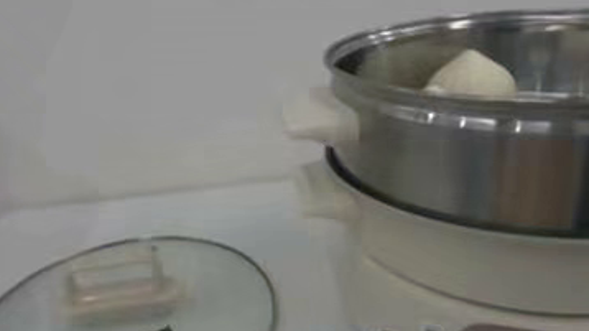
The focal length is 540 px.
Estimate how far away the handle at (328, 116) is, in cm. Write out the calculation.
Actual size ≈ 5.0 cm
Edges: (283, 116), (357, 116)
Apparent size = 357 − 283 = 74 px
Depth = focal length × actual size / apparent size = 540 × 5.0 / 74 = 36.5 cm
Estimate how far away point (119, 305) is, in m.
0.47
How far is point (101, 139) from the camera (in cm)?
70.4
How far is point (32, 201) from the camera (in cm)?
73.8
